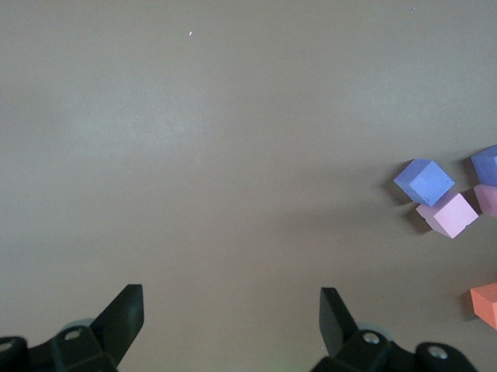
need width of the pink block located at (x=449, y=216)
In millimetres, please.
75 mm
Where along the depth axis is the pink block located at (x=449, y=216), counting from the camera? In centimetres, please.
54.5 cm
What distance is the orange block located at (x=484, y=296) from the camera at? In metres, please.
0.611 m
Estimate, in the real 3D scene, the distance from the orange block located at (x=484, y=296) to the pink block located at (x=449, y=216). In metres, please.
0.215 m
